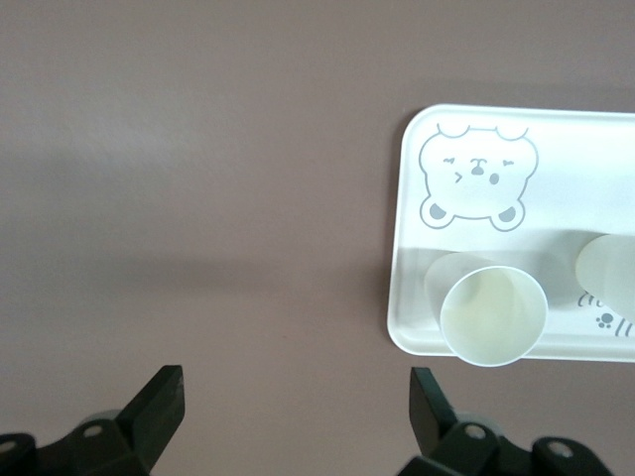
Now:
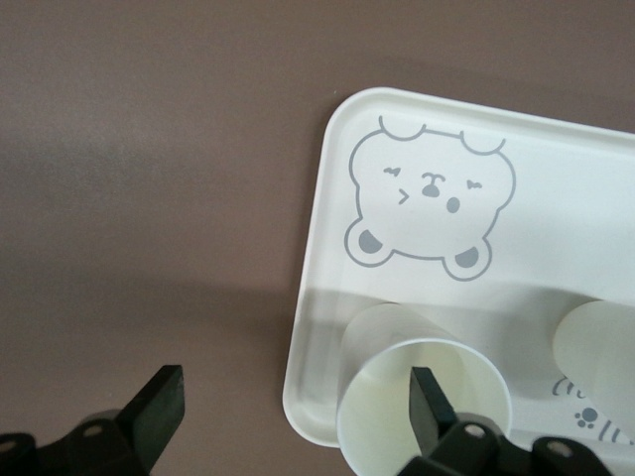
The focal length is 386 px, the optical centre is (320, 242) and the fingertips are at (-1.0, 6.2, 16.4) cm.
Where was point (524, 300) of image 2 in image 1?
[551, 240]
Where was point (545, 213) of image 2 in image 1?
[561, 176]
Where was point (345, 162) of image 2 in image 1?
[416, 158]
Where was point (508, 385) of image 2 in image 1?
[544, 302]
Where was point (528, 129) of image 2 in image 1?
[544, 118]
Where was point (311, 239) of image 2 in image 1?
[398, 215]
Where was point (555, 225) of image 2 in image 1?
[569, 184]
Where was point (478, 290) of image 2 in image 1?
[517, 236]
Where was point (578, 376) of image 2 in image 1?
[594, 288]
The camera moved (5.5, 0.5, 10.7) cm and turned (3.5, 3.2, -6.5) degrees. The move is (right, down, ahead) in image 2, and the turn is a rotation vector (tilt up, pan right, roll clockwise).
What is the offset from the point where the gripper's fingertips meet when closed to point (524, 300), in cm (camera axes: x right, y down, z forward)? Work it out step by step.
Same point in image 1: (551, 240)
Lens distortion: small, but the parallax is too slight for a reliable depth
Depth ≈ 24.6 cm
Right of the camera = (x − centre x) × depth / focal length = (524 − 320) × 24.6 / 386 = 13.0 cm
Down from the camera = (y − centre y) × depth / focal length = (300 − 242) × 24.6 / 386 = 3.7 cm
Offset = (right, down, depth) − fingertips = (13.0, 3.7, 24.6) − (-1.0, 6.2, 16.4) = (14.0, -2.5, 8.2) cm
Between the fingers? no
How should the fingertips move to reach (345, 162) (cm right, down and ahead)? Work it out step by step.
Same point in image 1: (416, 158)
Lens distortion: small
Without the rotation = (416, 158) rotated by (-3.5, -3.2, 6.5) degrees = (400, 193)
Disparity in x = 400 − 345 = 55 px
Pixels from centre = 400 − 320 = 80 px
Depth = (focal length × move right − pixels from centre × move ahead) / disparity = (386 × 5.5 − 80 × 10.7) / 55 = (2123 − 856) / 55 = 1267 / 55 = 23.0 cm
Right of the camera = (x − centre x) × depth / focal length = (345 − 320) × 23.0 / 386 = 1.5 cm
Down from the camera = (y − centre y) × depth / focal length = (162 − 242) × 23.0 / 386 = -4.8 cm
Offset = (right, down, depth) − fingertips = (1.5, -4.8, 23.0) − (-1.0, 6.2, 16.4) = (2.5, -11.0, 6.6) cm
Between the fingers? no
